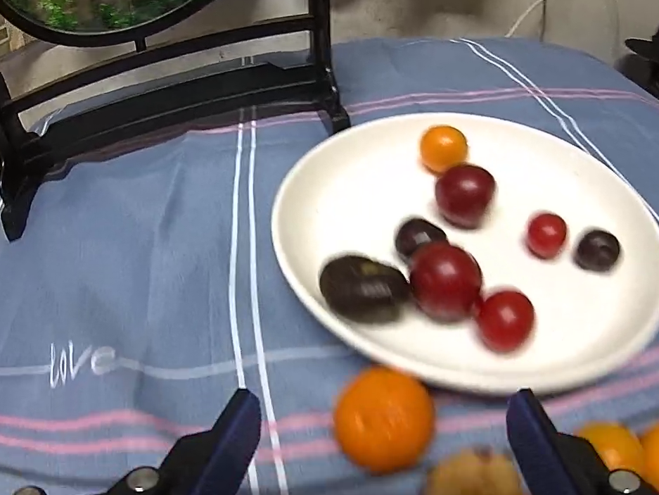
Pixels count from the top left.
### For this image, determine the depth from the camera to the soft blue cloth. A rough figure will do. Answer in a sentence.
The camera is 263 millimetres from the soft blue cloth.

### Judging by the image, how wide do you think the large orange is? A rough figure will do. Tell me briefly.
Something like 43 millimetres.

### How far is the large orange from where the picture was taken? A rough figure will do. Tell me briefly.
Looks like 168 millimetres.

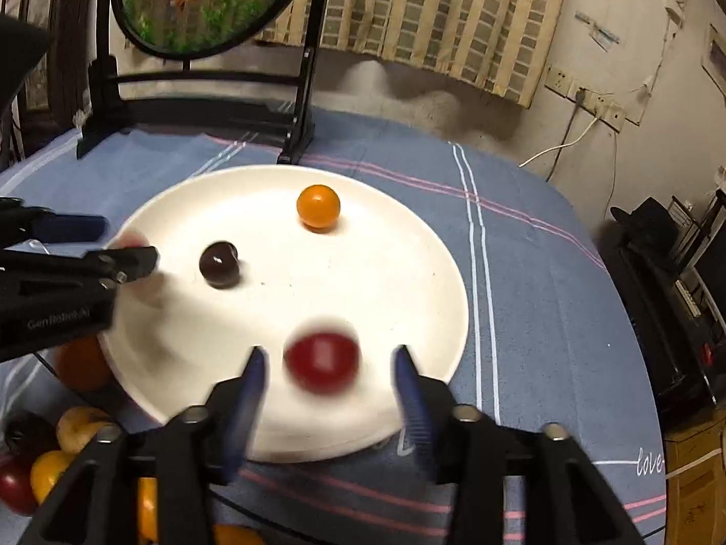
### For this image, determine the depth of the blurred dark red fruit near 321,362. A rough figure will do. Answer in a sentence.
The camera is 151 millimetres from the blurred dark red fruit near 321,362.

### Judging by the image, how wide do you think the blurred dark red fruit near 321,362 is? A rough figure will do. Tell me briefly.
Something like 40 millimetres.

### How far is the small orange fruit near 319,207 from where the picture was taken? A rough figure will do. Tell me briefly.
Looks like 255 millimetres.

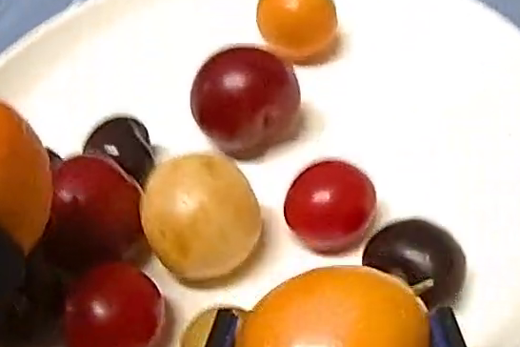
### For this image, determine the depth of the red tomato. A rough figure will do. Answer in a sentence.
The camera is 183 millimetres from the red tomato.

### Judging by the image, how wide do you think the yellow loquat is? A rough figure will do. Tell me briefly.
Something like 36 millimetres.

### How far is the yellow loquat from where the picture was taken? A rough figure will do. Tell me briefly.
Looks like 169 millimetres.

